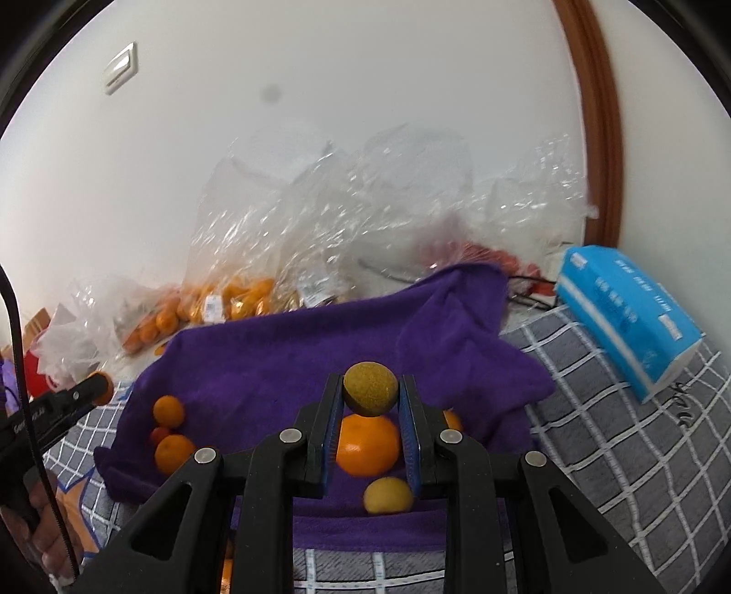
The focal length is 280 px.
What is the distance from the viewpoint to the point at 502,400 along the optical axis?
151mm

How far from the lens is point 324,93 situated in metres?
0.295

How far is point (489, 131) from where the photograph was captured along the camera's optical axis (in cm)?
32.7

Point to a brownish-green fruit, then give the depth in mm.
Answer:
(370, 389), 108 mm

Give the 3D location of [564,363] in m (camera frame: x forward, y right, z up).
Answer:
(0.194, 0.163, -0.044)

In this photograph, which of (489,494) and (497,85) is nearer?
(489,494)

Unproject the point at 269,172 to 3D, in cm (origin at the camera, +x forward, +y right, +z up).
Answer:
(35.1, -14.6, 20.0)

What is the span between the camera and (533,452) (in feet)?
0.214

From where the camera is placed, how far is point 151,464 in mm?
171

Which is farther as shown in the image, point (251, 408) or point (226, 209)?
point (226, 209)

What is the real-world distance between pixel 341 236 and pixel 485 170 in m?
0.250

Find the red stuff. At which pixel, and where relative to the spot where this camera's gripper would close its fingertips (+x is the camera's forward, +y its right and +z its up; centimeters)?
[484,254], offset (18.7, 13.7, 10.6)

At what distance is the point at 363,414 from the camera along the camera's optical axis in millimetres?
109

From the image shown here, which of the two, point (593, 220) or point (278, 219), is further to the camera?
point (593, 220)

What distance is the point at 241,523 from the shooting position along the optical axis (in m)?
0.043

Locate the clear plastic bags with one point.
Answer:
(366,220)

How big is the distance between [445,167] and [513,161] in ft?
0.791

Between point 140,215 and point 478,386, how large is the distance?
1.840 ft

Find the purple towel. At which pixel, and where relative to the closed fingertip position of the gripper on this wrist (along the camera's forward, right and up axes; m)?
(283, 357), offset (0.148, -0.090, -0.010)

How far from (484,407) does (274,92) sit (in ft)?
1.435

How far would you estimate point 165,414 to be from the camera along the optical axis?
0.198m
